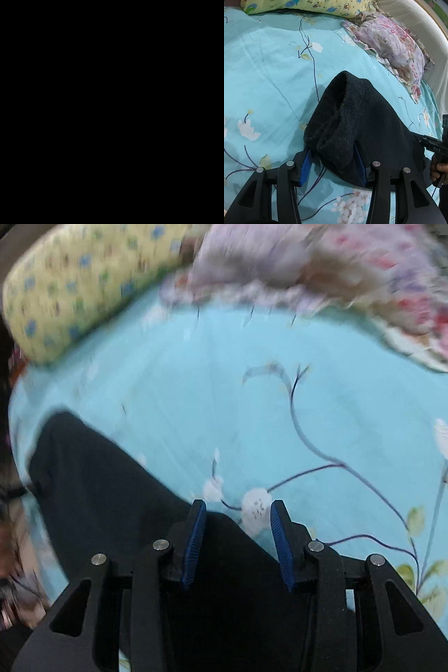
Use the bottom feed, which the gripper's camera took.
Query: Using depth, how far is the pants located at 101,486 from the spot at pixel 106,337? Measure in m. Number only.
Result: 0.332
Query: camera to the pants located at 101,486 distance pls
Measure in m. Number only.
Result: 0.144
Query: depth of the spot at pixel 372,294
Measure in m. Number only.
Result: 0.134
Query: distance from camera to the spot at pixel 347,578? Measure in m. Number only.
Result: 0.059
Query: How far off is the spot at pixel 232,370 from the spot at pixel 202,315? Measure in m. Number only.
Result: 0.132
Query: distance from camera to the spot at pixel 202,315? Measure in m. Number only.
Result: 0.244
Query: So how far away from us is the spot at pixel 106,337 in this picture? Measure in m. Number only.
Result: 0.325
